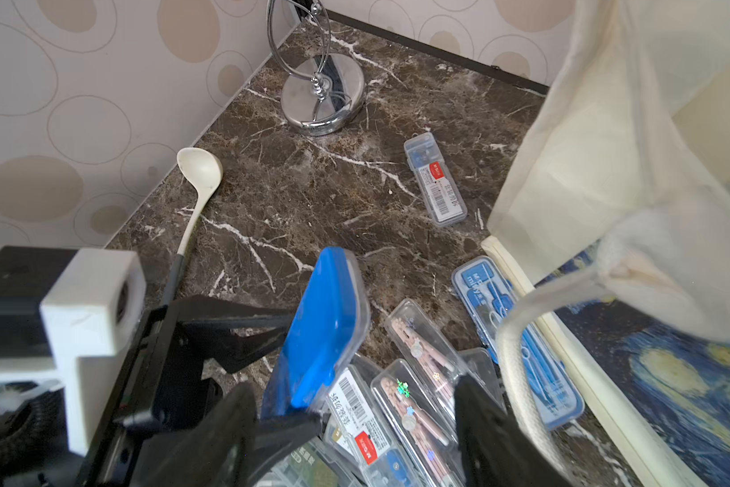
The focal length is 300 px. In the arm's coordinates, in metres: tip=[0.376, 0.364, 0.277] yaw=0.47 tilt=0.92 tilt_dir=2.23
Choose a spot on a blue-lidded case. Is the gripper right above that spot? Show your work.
Blue-lidded case: at (329, 328)
Going straight down, the gripper lands at: (409, 378)
Gap right in the image ≈ -0.017 m
Gap up in the image ≈ 0.022 m
Image right, in the arm's axes = (cos(yaw), sin(yaw)) = (cos(0.47), sin(0.47)) = (0.892, 0.453)
Image up, in the arm's axes = (-sin(yaw), cos(yaw)) = (-0.453, 0.892)
Move = gap right × image right + gap up × image up = -0.017 × (0.892, 0.453) + 0.022 × (-0.453, 0.892) = (-0.025, 0.012) m
Target = tip + move = (0.376, 0.364) + (-0.025, 0.012) = (0.351, 0.376) m
Distance to move = √((-0.025)² + 0.012²) = 0.028 m
Lined up (within 0.02 m)? 0.028 ≥ 0.02, so no
